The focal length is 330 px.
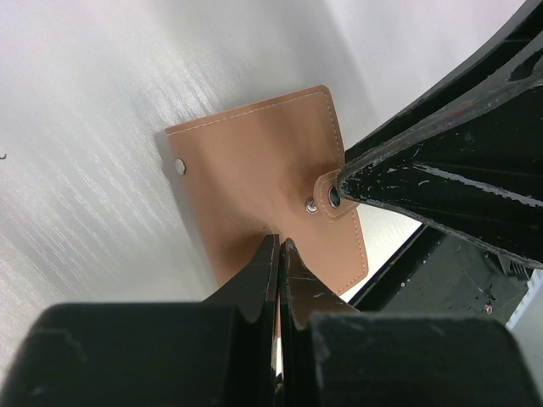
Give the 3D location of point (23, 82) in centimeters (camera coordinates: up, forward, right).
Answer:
(4.2, 11.4, -8.8)

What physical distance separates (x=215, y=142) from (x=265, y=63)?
0.054 meters

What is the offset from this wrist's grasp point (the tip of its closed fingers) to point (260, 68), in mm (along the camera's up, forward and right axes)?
(83, 6, -8)

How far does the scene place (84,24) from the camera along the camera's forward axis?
120 mm

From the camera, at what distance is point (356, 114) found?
0.609 feet

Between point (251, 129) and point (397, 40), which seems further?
point (397, 40)

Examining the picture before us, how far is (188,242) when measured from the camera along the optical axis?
147 mm

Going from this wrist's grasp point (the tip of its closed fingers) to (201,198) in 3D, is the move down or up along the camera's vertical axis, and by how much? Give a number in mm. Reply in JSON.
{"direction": "up", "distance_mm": 21}

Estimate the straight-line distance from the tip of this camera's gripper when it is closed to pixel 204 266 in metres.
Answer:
0.035

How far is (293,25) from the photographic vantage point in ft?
0.530

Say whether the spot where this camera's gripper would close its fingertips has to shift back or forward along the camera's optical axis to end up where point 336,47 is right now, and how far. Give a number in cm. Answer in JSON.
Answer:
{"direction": "forward", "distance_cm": 2.6}

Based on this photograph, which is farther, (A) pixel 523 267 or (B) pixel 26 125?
(A) pixel 523 267

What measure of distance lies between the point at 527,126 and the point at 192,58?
0.408 ft

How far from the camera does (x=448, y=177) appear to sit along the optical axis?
11.8cm

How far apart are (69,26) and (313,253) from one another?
136 millimetres

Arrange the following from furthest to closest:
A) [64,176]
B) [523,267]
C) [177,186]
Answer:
[523,267]
[177,186]
[64,176]

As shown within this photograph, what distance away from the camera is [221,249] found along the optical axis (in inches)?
5.59

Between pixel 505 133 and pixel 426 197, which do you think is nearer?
pixel 505 133

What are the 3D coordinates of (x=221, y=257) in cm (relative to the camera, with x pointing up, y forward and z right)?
(-2.3, 14.3, -2.4)

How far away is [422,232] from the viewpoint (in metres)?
0.226

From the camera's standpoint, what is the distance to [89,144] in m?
0.125

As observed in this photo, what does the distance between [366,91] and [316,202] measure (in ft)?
0.272

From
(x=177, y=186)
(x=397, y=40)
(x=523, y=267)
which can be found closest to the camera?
(x=177, y=186)

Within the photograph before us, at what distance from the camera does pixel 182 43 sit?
0.451 ft

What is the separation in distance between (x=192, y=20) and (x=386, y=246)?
0.163m

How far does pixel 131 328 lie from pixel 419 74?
22.4 centimetres

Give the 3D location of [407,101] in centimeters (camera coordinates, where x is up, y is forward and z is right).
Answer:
(6.4, 20.4, 8.2)
